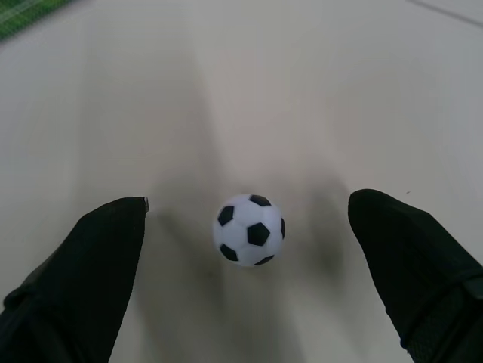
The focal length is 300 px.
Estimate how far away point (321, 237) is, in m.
0.106
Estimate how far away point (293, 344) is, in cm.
9.3
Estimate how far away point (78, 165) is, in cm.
12.1
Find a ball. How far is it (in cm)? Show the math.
Position in the image: (249, 224)
Opposite edges: (249, 194), (249, 266)
Size in the image = 266 - 194 = 72 px
Physical size ~ 2.4 cm
Depth = focal length * physical size / size in the image = 300 * 2.4 / 72 = 10.0 cm
